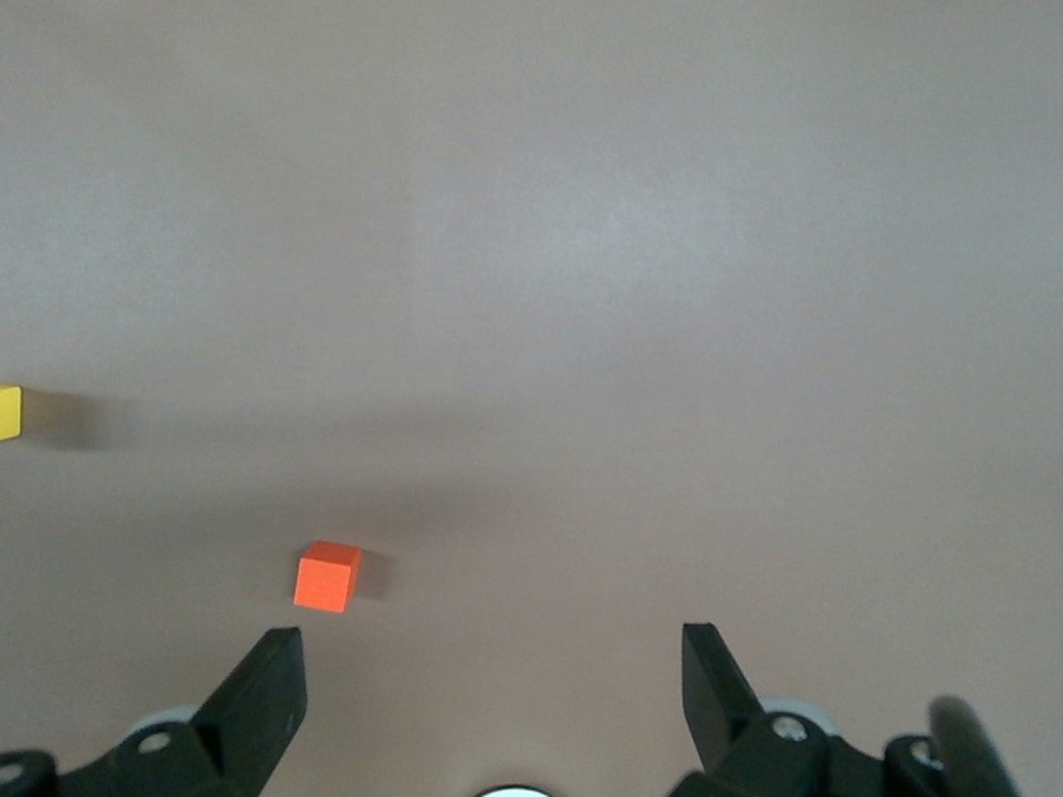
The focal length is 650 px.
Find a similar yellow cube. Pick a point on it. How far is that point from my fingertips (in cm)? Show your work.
Where the fingertips would meet: pixel (493, 635), depth ≈ 16.4 cm
Similar yellow cube: pixel (9, 412), depth ≈ 61.8 cm
Forward = object depth - fingertip depth = 61.8 - 16.4 = 45.4 cm
Right of the fingertips ≈ -50.0 cm
Down from the fingertips ≈ -4.9 cm
Straight-line distance = √(forward² + right² + down²) = √(45.4² + (-50.0)² + (-4.9)²) = 67.7 cm
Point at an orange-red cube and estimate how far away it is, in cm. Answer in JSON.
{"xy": [328, 576], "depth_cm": 62.1}
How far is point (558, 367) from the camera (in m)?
0.651
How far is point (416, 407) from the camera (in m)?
0.652
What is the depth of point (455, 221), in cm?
62.8
